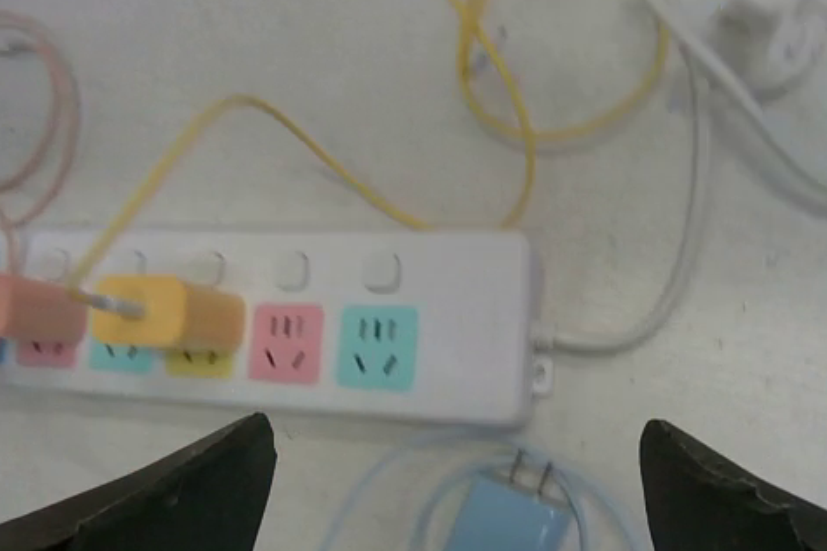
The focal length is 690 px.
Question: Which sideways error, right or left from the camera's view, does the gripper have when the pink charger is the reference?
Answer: right

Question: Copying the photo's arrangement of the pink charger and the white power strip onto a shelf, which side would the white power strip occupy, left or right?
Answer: right

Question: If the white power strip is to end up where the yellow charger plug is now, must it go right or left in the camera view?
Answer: left

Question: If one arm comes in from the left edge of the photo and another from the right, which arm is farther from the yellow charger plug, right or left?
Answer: right

